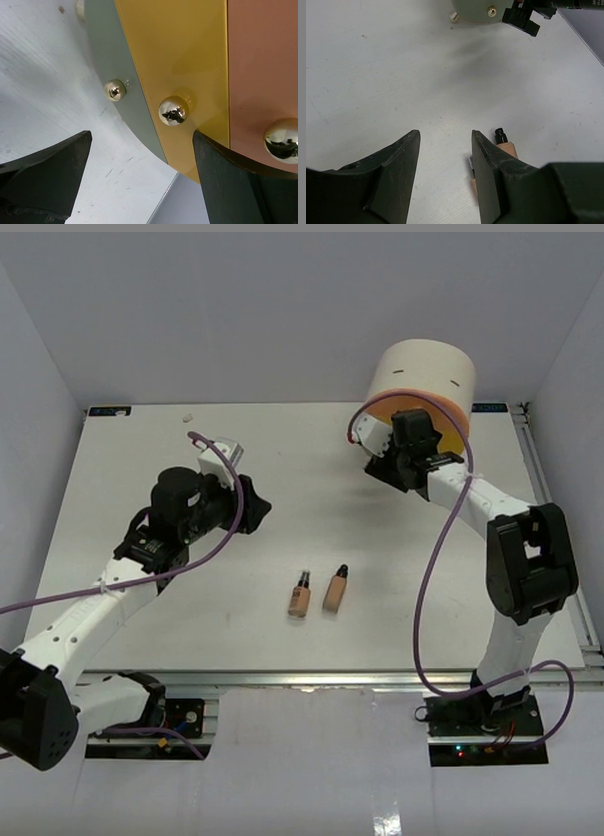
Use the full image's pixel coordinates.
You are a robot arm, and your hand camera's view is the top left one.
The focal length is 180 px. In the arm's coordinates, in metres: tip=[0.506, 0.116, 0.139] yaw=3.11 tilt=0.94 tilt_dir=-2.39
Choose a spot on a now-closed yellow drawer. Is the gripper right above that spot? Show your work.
Now-closed yellow drawer: pixel (177, 61)
Where the gripper would land: (79, 109)
Offset right in the picture ≈ 0.006 m
Offset up in the picture ≈ 0.058 m
Picture right, in the arm's axes = (cos(yaw), sin(yaw)) = (cos(3.11), sin(3.11)) = (-1.000, 0.032)
Picture up, in the arm's axes = (-sin(yaw), cos(yaw)) = (-0.032, -1.000)
Move = offset right × picture right + offset up × picture up = 0.006 × (-1.000, 0.032) + 0.058 × (-0.032, -1.000) = (-0.008, -0.058) m
Target = tip + move = (0.506, 0.116) + (-0.008, -0.058) = (0.498, 0.058) m
Length of the move = √((-0.008)² + (-0.058)²) = 0.059 m
Lined up (within 0.02 m)? 0.059 ≥ 0.02, so no
